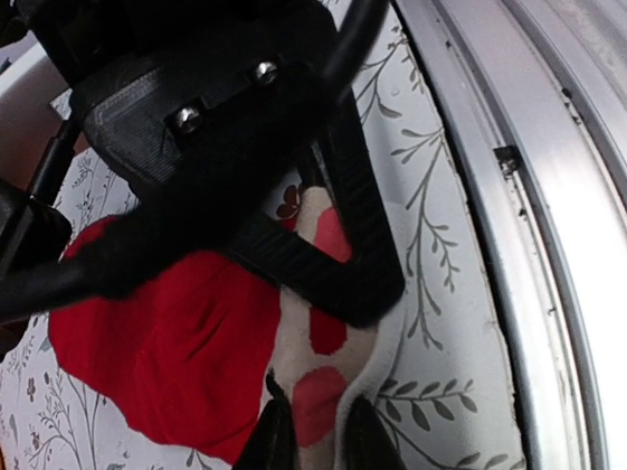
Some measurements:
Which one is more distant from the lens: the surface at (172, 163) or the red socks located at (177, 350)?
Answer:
the red socks located at (177, 350)
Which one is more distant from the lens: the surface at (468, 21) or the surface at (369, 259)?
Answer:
the surface at (468, 21)
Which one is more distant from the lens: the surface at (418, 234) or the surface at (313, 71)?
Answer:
the surface at (418, 234)
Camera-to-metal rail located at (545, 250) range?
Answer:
0.094 meters
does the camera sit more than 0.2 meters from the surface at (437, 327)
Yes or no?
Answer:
no
